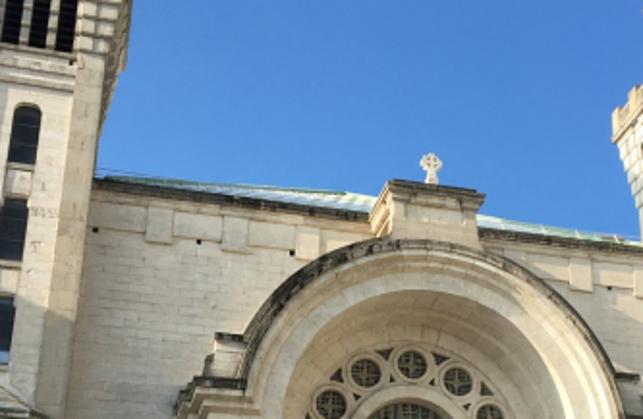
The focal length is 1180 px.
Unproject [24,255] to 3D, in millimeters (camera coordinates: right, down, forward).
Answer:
(-7514, 1207, 30530)

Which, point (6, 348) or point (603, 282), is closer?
point (6, 348)

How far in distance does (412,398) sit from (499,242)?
5846 mm

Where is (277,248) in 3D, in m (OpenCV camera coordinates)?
(-1.23, 1.09, 33.14)

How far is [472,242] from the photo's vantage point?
3252cm

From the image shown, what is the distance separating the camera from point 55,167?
3184cm

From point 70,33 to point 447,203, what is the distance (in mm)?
11656

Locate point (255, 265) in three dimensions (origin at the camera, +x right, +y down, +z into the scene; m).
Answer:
(-1.80, 1.56, 32.76)

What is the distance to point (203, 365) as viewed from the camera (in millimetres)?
29680

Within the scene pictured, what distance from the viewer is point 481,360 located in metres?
32.8

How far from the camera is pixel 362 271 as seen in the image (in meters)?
30.6

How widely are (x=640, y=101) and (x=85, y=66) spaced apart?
19290mm

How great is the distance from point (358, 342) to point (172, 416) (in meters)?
5.46

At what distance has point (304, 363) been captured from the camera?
30921mm

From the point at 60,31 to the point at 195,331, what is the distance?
31.2ft

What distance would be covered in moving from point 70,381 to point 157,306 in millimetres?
3127

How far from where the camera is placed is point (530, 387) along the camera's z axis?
3205 centimetres

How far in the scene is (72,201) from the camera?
1231 inches

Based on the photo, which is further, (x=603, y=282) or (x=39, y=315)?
(x=603, y=282)

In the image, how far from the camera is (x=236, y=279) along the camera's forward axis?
32.5m
